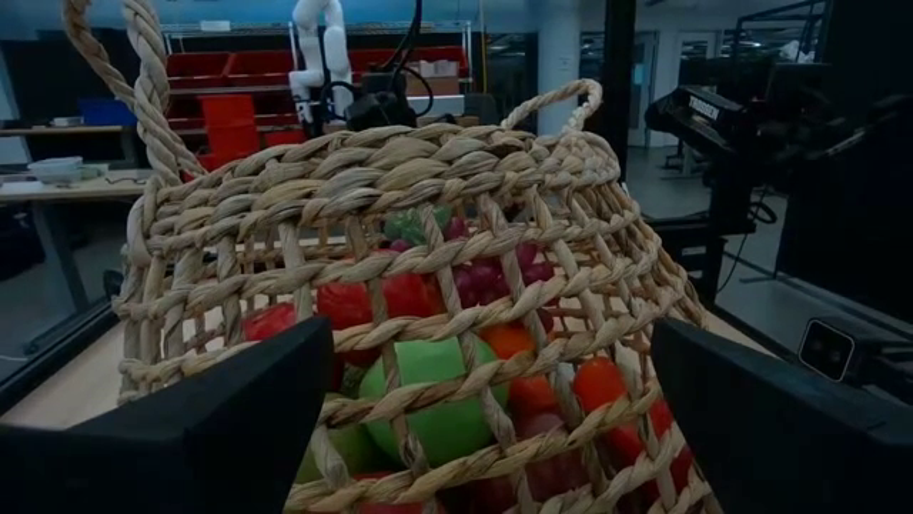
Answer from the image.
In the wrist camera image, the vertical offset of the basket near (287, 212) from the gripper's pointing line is 1.8 centimetres up.
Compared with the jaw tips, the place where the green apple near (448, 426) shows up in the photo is lower.
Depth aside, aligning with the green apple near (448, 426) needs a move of 1.4 centimetres left and 4.6 centimetres down.
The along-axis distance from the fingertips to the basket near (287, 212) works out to 5.2 centimetres.
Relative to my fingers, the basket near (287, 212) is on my left.
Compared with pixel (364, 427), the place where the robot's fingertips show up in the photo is higher.
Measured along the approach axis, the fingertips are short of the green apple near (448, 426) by 2.5 centimetres.
